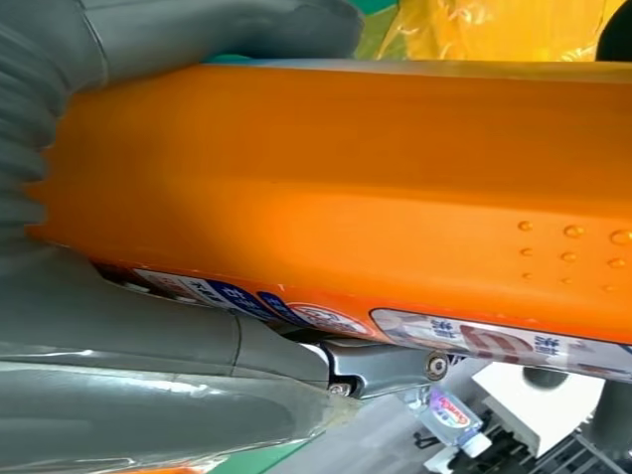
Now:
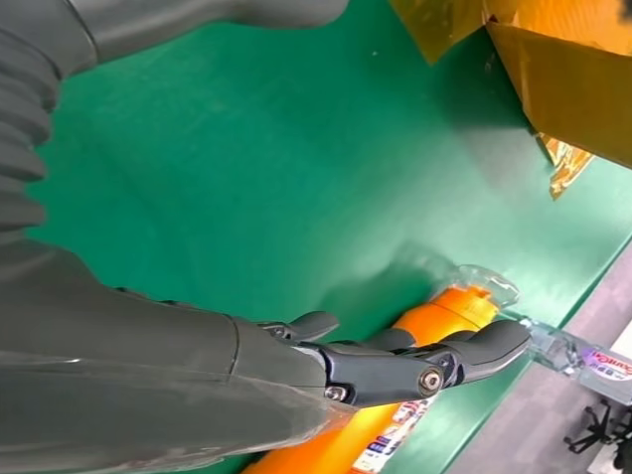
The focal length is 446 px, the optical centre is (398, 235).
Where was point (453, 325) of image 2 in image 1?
hidden
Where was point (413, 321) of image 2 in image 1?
hidden
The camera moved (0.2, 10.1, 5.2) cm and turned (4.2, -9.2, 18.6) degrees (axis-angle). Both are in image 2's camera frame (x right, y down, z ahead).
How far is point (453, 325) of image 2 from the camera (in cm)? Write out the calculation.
In image 1: hidden, so can't triangulate
Estimated depth ≈ 39.2 cm
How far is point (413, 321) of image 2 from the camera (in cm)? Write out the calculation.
In image 1: hidden, so can't triangulate
Estimated depth ≈ 39.7 cm
